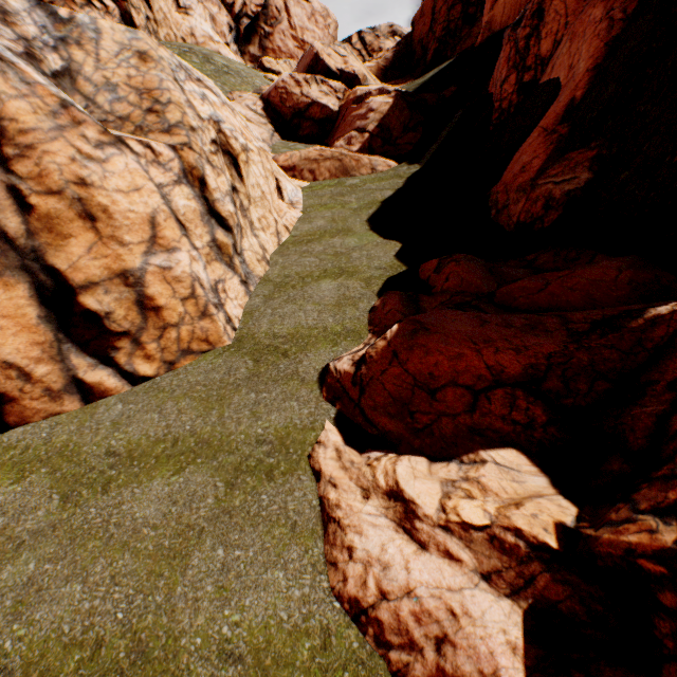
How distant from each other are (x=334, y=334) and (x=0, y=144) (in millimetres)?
7893

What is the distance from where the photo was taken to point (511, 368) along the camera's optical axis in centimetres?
604

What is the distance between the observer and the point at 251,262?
10977 mm

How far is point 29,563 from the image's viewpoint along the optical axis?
209 inches

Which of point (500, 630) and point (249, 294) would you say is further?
point (249, 294)

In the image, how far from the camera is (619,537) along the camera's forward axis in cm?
377

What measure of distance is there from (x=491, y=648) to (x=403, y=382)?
385 centimetres

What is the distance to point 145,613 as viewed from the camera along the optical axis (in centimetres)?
466

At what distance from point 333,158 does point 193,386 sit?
627 inches

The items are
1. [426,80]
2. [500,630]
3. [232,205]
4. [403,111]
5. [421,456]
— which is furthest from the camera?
[426,80]

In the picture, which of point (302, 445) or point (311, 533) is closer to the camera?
point (311, 533)

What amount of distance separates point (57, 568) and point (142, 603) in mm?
1646

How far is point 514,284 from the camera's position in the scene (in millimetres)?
8055

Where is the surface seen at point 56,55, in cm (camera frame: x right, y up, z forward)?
(-703, 706, 845)

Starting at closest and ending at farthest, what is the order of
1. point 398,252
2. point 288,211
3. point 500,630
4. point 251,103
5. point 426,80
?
point 500,630 < point 398,252 < point 288,211 < point 251,103 < point 426,80

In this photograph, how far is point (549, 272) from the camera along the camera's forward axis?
8.02 metres

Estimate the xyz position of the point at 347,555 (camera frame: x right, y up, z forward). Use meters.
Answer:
(0.13, -3.12, 4.85)

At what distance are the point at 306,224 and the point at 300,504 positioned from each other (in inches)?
448

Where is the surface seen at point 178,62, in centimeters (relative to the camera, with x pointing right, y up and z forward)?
(-486, 836, 1027)

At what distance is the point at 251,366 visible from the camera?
8141 mm

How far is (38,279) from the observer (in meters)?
7.04

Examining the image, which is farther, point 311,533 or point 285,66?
point 285,66

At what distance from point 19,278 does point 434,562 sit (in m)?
9.16
